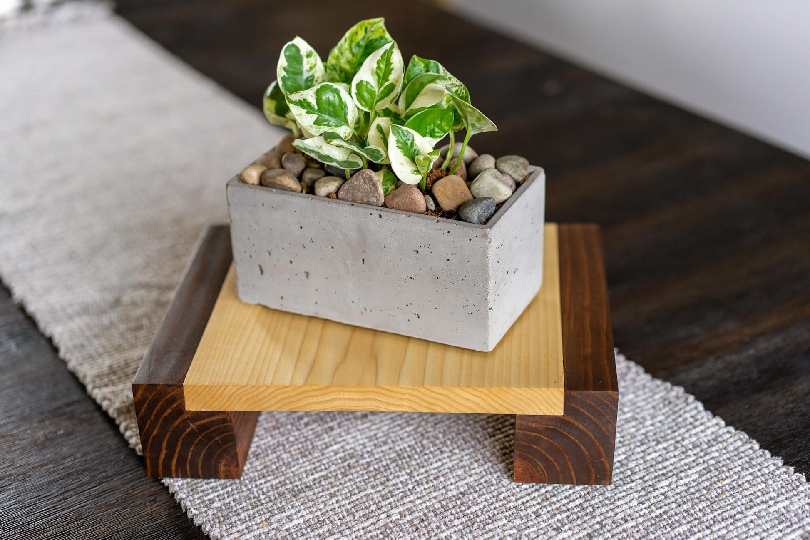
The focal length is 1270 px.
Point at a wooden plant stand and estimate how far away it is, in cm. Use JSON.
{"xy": [383, 370], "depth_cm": 68.3}
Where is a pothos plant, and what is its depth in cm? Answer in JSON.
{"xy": [370, 105], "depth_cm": 69.1}
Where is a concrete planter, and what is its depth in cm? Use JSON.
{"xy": [389, 262], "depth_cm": 69.0}
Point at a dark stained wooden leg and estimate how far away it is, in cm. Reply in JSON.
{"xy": [582, 373], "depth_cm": 68.1}
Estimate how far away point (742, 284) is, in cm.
90.2
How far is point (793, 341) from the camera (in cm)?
83.0
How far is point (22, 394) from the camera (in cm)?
80.7
